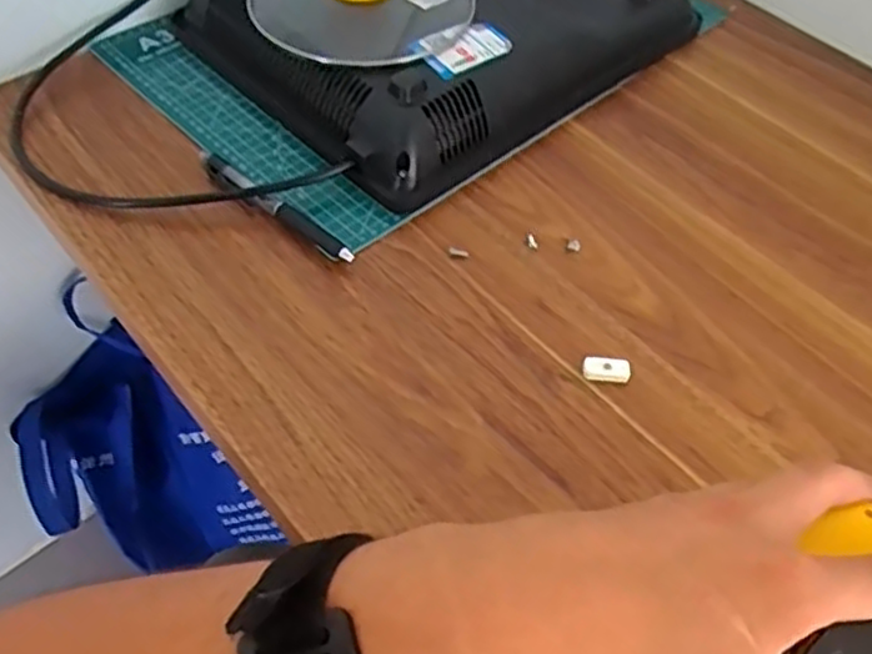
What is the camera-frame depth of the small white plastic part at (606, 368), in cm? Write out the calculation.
Edge pixels: (581, 367), (631, 371)
Actual size parallel to the image plane ≈ 2.9 cm
Apparent size = √((631 − 581)² + (371 − 367)²) = 50 px
Focal length ≈ 790 px
Depth = focal length × actual size / apparent size = 790 × 2.9 / 50 = 45.8 cm
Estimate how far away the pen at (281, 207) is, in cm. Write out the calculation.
Edge pixels: (201, 158), (355, 257)
Actual size parallel to the image plane ≈ 11.9 cm
Apparent size = √((355 − 201)² + (257 − 158)²) = 183 px
Depth = focal length × actual size / apparent size = 790 × 11.9 / 183 = 51.4 cm
